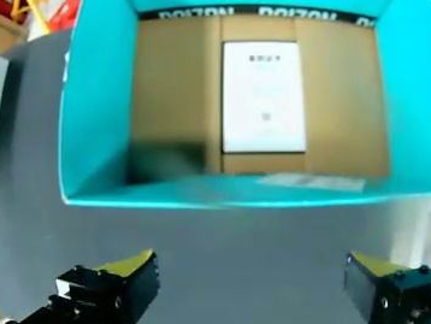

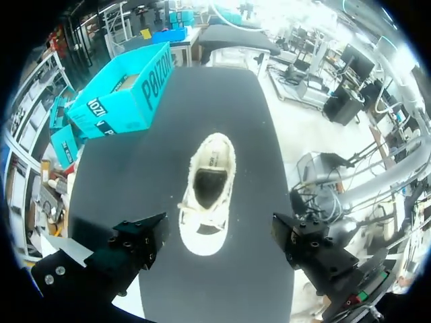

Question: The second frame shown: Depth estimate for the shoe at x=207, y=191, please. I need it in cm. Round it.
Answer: 24 centimeters

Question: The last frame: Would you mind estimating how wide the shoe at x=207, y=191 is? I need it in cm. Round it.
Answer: 8 centimeters

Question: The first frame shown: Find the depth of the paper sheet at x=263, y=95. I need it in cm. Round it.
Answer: 35 centimeters

